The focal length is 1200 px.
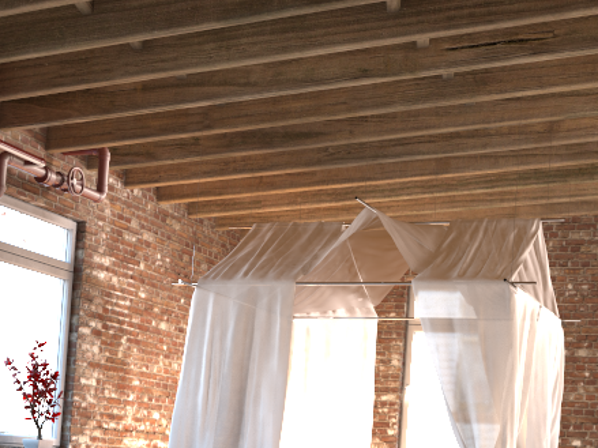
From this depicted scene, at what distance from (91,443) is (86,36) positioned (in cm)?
383

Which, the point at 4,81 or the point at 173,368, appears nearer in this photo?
the point at 4,81

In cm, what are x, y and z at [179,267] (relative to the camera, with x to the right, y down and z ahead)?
(-110, 40, 1099)

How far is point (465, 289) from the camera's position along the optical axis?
301 inches

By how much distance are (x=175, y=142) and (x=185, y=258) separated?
2025 millimetres

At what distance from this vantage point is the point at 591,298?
10866mm

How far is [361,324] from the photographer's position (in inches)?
385

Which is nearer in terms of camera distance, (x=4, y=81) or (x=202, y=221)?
(x=4, y=81)

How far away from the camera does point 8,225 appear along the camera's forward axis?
872cm

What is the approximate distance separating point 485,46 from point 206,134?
7.30 feet

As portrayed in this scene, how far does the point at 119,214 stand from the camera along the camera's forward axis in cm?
1000

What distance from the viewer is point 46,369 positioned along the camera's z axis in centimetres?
866

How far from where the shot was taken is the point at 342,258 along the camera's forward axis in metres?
9.22

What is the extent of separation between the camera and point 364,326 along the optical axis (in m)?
9.77

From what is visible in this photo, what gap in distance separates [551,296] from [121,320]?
11.5 ft

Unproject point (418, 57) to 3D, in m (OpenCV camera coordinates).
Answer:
(0.70, -0.97, 7.42)

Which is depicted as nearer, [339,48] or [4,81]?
[339,48]

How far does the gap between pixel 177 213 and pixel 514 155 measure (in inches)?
124

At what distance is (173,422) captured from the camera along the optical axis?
8.12 m

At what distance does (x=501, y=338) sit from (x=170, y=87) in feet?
8.83

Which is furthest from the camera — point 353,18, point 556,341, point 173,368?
point 173,368

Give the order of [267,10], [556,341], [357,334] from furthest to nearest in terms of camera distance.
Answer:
[357,334] > [556,341] > [267,10]

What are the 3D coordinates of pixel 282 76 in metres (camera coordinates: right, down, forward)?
(-0.11, -0.91, 7.74)
